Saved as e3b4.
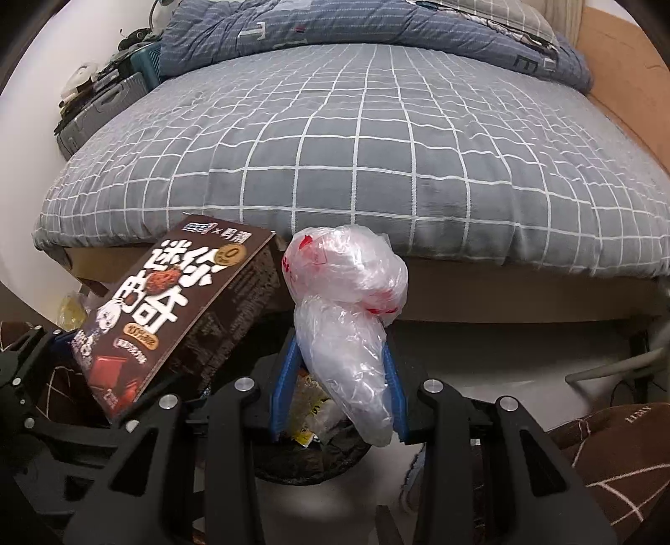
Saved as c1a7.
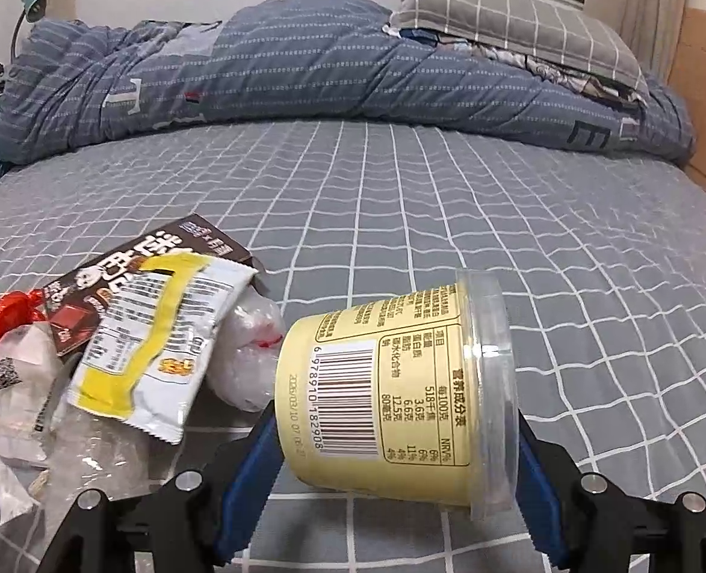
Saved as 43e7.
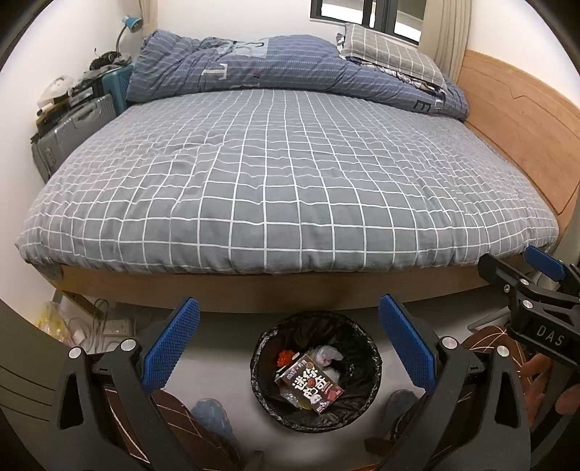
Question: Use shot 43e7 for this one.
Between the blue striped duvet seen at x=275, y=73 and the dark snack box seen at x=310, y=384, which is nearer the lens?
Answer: The dark snack box

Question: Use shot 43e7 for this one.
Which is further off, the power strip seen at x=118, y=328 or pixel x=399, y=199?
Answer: The power strip seen at x=118, y=328

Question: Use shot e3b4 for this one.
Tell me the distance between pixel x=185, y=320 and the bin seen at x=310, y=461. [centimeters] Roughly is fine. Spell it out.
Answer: Thirty-six centimetres

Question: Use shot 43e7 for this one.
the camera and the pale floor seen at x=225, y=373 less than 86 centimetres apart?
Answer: Yes

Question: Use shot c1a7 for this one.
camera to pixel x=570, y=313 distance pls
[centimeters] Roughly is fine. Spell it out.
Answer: Twenty-six centimetres

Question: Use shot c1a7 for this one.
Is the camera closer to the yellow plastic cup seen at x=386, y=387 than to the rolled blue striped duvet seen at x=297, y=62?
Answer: Yes

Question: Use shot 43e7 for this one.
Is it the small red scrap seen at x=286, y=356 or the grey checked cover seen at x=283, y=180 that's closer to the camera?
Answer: The grey checked cover

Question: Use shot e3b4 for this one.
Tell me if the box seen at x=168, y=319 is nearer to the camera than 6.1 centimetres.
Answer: No

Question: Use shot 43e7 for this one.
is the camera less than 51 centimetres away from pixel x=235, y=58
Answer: No

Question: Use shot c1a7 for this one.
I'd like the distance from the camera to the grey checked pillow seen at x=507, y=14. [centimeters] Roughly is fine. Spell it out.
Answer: Sixty-four centimetres

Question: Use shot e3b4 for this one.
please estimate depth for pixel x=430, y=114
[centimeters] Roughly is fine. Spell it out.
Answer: Twenty-four centimetres

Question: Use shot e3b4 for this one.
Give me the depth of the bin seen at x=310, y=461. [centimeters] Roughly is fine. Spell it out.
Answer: Thirty-four centimetres

